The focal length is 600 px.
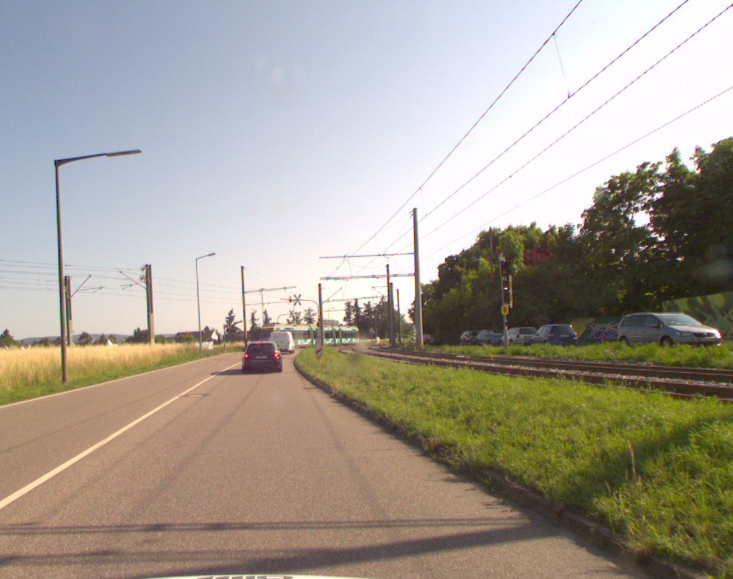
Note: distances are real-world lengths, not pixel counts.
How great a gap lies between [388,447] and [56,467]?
442 centimetres

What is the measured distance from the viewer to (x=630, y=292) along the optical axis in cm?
5519

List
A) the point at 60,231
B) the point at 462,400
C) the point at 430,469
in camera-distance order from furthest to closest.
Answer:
the point at 60,231 → the point at 462,400 → the point at 430,469

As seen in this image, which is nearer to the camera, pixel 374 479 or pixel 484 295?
pixel 374 479

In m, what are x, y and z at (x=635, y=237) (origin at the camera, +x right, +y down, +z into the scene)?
(20.65, -3.82, 55.22)

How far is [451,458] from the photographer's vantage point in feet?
24.0

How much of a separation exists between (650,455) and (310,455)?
3797 mm

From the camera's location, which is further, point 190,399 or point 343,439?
point 190,399

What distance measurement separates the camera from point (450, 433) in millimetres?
8128

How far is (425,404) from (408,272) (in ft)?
128

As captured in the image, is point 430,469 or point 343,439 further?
point 343,439

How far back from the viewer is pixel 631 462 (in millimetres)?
5602

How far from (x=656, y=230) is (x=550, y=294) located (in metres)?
10.4

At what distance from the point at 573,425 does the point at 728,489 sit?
229 cm

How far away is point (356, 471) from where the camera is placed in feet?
22.6

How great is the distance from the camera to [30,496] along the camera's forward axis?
5370mm

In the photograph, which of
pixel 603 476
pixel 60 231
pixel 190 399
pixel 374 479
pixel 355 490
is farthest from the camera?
pixel 60 231

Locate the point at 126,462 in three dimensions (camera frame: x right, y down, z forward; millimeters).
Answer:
(-3055, 2156, 7077)

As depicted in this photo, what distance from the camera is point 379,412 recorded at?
11225mm

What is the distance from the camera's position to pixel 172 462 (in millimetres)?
7138

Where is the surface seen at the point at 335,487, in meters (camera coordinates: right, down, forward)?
(-0.34, 2.00, 6.09)

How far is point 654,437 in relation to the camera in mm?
5894

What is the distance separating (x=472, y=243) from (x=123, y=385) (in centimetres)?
6045
